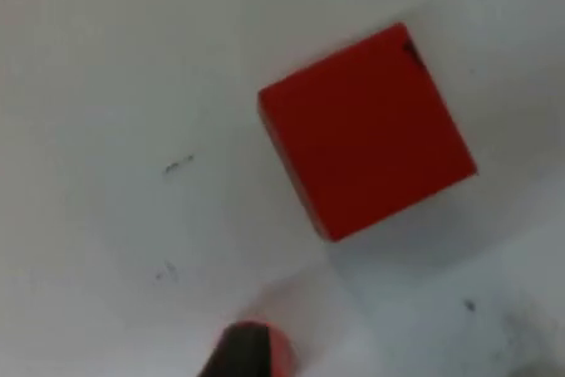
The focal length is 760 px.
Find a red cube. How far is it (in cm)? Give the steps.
Pixel: (369, 142)
Opposite edges: (288, 171), (439, 95)
Apparent span = √((439 − 288)² + (171 − 95)²) = 169 px
Real span ≈ 5.0 cm
Distance from the camera = focal length × real span / apparent span = 760 × 5.0 / 169 = 22.5 cm
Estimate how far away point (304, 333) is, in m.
0.265
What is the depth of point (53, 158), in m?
0.264
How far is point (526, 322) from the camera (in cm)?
27.1
